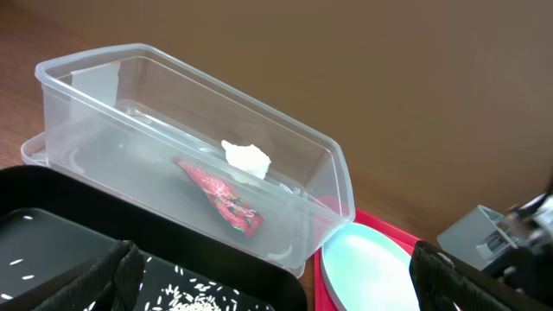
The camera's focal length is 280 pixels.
the red snack wrapper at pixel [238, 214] left-right offset relative to the gripper (centimeters; count right as positive):
-3.8
L/R of the red tray at pixel [396, 232] w.r.t. gripper:
right
gap fingertips the black tray at pixel [83, 218] (centimeters):
22.7
end effector lateral offset to the white tissue (centimeters; use signs: + is right):
-4.1
